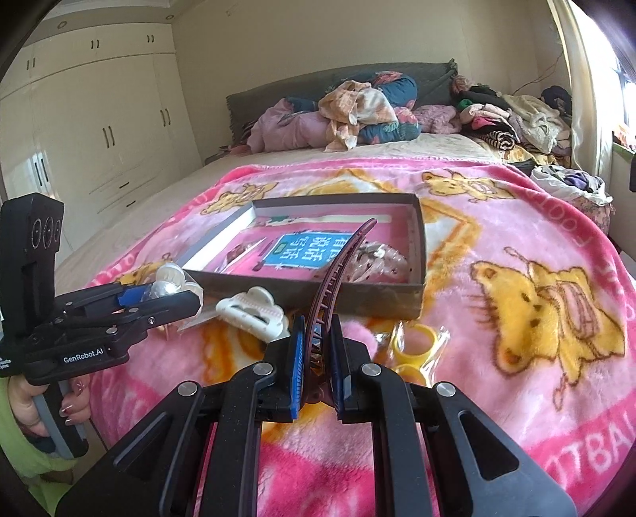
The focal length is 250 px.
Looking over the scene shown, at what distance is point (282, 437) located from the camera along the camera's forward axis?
0.466 ft

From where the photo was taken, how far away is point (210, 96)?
215.4 centimetres

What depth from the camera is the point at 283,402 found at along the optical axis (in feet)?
0.219

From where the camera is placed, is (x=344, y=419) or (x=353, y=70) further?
(x=353, y=70)

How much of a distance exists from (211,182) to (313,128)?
2.005 feet

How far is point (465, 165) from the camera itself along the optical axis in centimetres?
58.6

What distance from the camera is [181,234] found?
49.0 cm

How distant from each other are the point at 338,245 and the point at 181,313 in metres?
0.222

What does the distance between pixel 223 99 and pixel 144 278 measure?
2.689 meters

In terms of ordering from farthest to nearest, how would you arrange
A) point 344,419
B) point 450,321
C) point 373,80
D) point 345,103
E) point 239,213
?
point 373,80, point 345,103, point 239,213, point 450,321, point 344,419

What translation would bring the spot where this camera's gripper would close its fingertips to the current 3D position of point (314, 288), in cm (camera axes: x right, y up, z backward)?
(-0.2, 1.2, -8.5)

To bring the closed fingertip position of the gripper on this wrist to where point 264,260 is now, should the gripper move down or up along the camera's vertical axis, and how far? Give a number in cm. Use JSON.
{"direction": "up", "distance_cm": 3.7}

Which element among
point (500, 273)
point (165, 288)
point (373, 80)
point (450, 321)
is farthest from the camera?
point (373, 80)

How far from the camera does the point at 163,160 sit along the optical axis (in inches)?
85.24

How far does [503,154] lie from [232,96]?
243.3 cm

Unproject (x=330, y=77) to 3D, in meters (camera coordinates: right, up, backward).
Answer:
(0.124, 1.591, -1.677)

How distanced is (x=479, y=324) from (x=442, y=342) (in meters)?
0.045

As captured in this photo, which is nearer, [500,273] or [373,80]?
[500,273]

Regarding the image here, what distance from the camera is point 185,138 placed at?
239.9cm

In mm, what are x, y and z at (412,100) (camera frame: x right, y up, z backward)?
(571, 949, -1133)

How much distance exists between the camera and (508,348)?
0.144 metres

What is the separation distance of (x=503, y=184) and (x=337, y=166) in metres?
0.483

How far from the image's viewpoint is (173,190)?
1.159 metres

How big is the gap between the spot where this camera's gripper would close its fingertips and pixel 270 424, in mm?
96

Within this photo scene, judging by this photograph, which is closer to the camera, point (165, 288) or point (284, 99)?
point (165, 288)

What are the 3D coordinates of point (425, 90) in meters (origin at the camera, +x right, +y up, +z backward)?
(0.867, 1.358, -1.451)

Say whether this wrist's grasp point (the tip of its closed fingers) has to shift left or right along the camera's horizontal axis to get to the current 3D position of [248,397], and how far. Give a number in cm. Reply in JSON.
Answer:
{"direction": "left", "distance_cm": 2.1}
